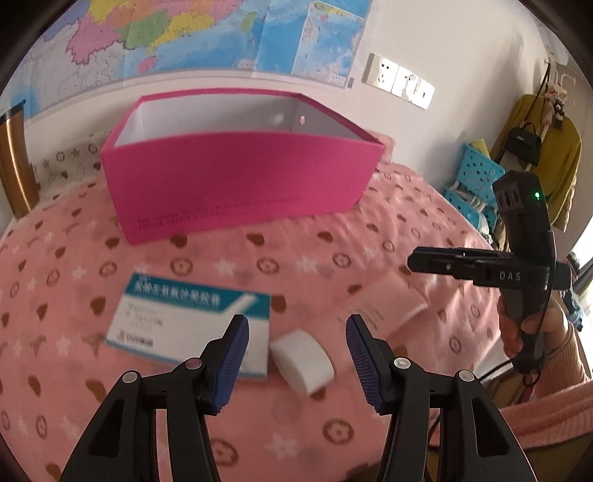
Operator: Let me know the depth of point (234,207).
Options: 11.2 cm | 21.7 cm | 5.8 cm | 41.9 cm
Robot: 21.7 cm
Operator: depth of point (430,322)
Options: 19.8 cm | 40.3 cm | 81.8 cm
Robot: 19.8 cm
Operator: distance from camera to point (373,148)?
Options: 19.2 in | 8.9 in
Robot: 8.9 in
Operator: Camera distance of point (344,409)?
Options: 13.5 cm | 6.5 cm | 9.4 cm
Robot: 13.5 cm
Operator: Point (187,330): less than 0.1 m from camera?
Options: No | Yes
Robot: No
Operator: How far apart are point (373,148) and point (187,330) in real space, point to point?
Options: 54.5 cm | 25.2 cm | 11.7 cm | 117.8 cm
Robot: 25.2 cm
